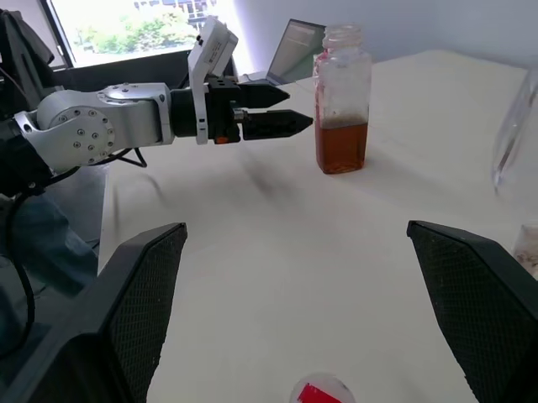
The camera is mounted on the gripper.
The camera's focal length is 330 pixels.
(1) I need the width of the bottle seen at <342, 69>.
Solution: 2.3 inches.
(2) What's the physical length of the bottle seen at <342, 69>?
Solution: 6.2 inches.
